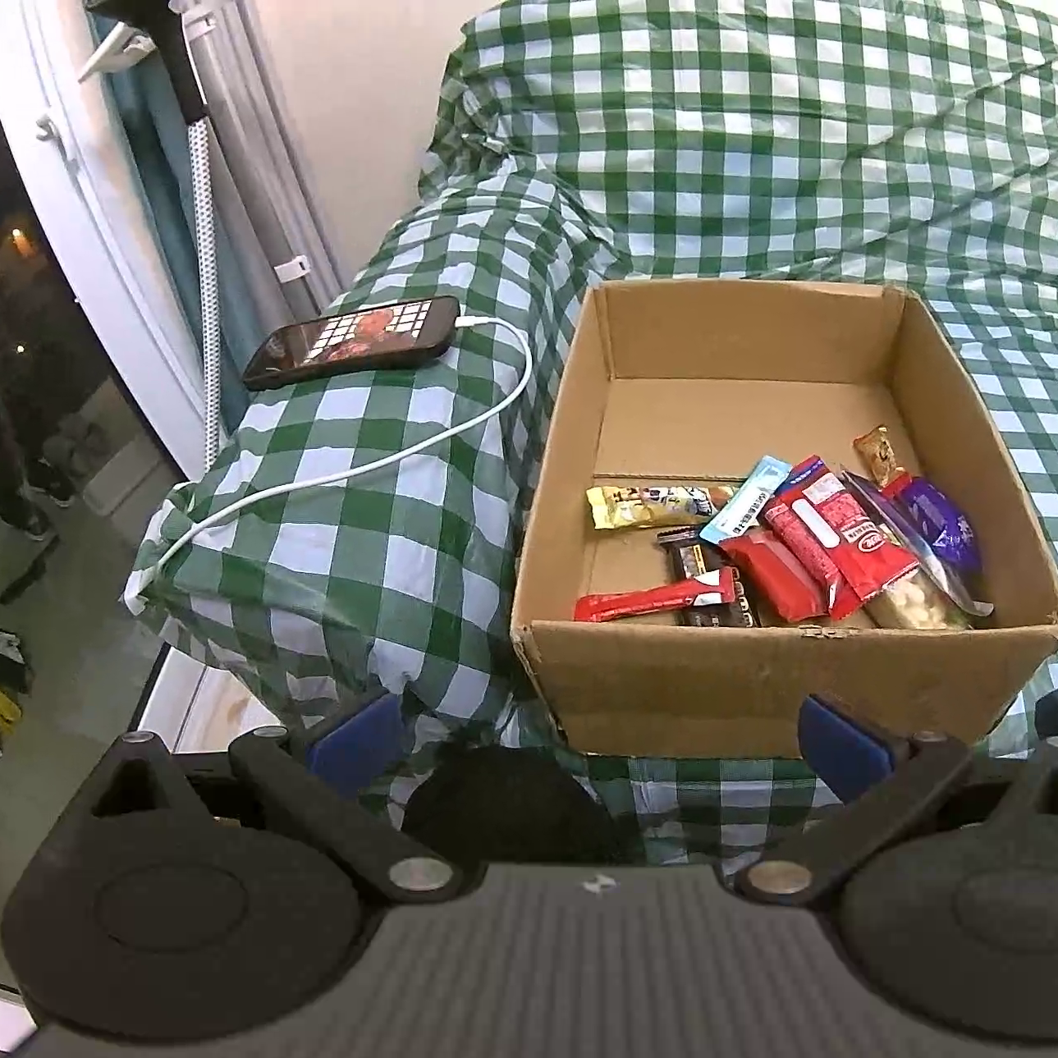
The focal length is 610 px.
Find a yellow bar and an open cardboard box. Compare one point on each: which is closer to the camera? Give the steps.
Yellow bar: at (654, 506), depth ≈ 41.5 cm
Open cardboard box: at (753, 682), depth ≈ 28.6 cm
Compare the depths: 28.6 < 41.5
Closer: open cardboard box
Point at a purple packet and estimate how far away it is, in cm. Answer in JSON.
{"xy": [945, 526], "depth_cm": 35.1}
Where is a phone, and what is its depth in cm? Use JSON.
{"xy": [359, 341], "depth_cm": 38.8}
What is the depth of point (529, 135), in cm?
64.7
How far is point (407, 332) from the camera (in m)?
0.389
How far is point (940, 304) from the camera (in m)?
0.648
